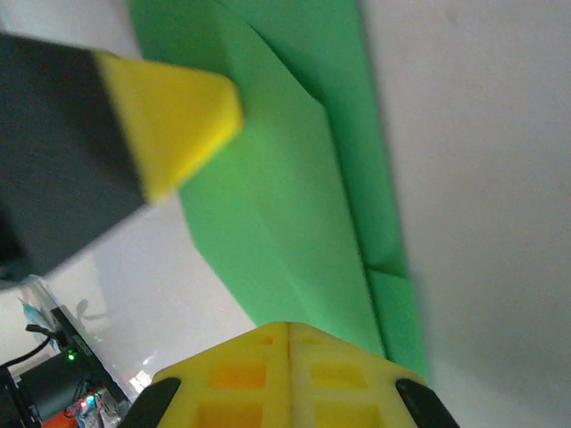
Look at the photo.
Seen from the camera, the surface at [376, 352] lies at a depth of 10.2 cm.
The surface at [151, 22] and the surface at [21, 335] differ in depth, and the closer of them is the surface at [151, 22].
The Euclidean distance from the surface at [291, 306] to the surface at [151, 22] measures 11.2 cm.
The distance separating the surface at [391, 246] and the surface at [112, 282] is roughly 23.8 cm.
